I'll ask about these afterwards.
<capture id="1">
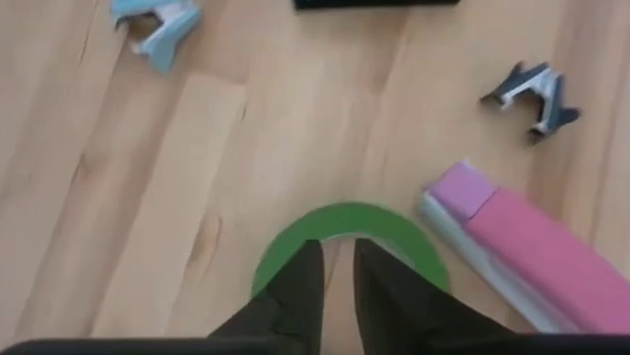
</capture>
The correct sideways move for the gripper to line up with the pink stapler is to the right.
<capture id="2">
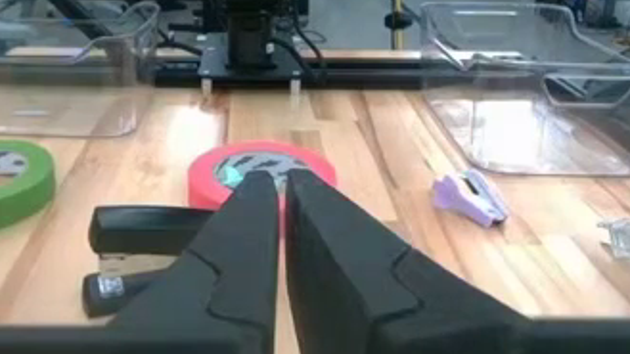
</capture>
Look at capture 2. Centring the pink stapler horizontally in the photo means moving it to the left.
